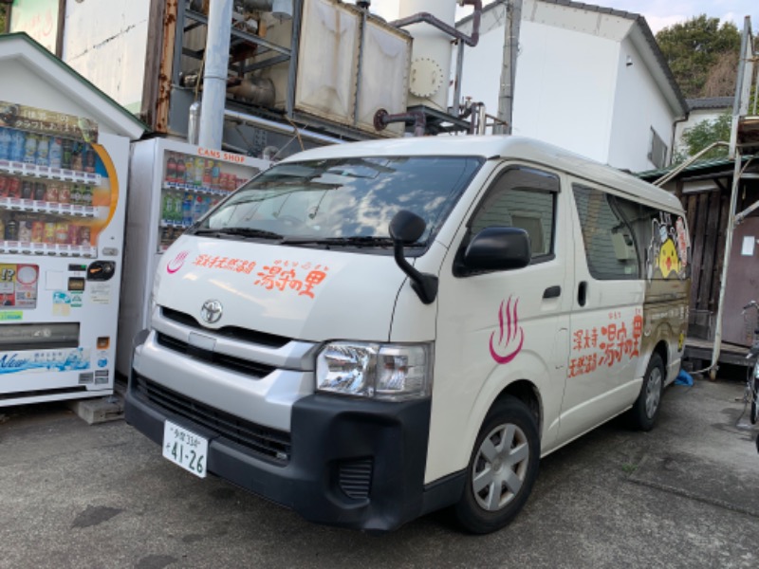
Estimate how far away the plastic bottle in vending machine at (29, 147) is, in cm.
411.3
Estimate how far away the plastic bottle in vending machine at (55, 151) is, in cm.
423.0
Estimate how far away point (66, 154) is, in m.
4.266
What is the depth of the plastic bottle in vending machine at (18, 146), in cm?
406.2
